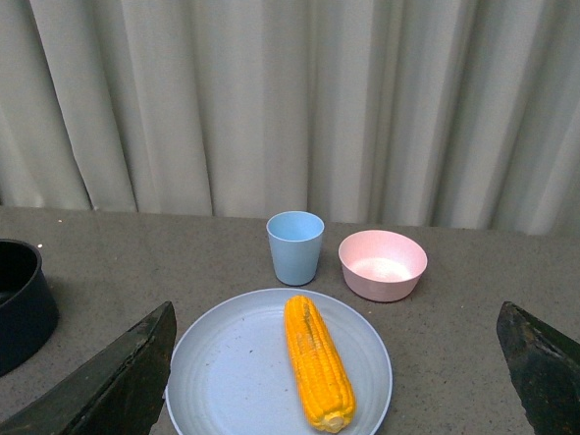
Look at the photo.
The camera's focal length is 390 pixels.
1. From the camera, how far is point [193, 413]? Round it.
0.37 meters
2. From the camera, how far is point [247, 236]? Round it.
0.67 meters
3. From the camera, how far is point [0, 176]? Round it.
0.74 meters
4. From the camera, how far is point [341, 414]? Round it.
0.34 meters
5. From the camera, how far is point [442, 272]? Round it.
0.58 meters
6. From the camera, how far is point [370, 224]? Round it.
0.71 meters
